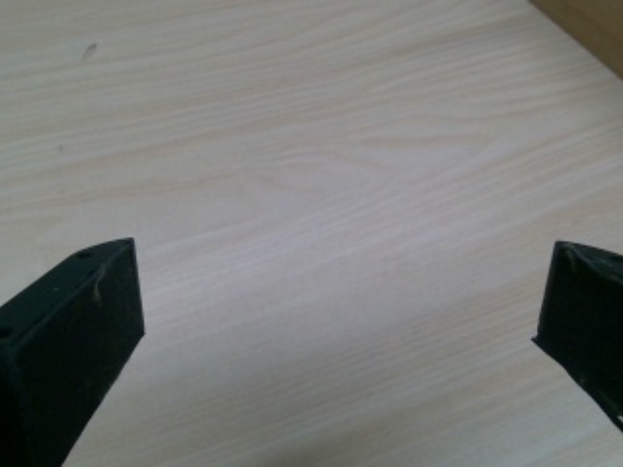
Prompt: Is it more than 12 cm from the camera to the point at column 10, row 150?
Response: Yes.

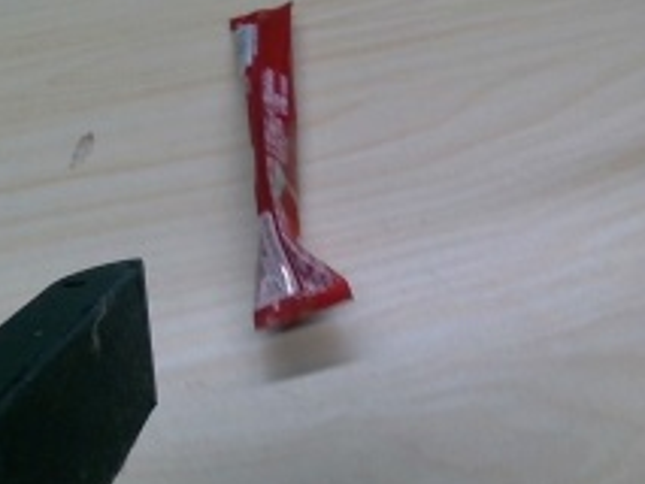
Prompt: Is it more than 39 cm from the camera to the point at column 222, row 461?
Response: No.

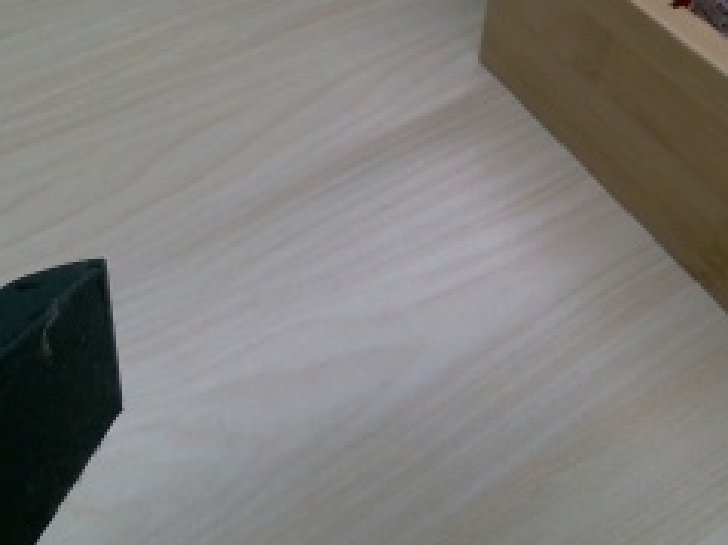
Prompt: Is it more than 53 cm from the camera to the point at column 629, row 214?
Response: No.

